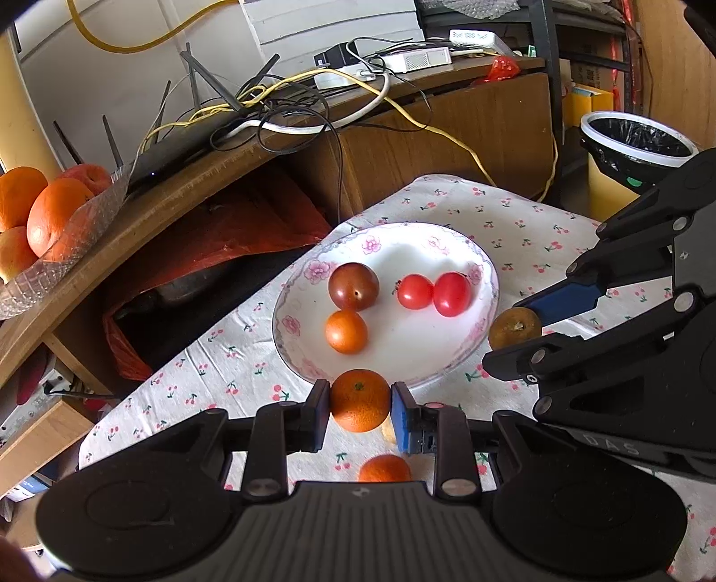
<question>Does the photo show an orange? Return a boolean.</question>
<answer>True</answer>
<question>Distance of point x=214, y=156 from the lens?</question>
<answer>Around 304 millimeters</answer>
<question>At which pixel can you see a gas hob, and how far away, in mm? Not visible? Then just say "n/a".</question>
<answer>n/a</answer>
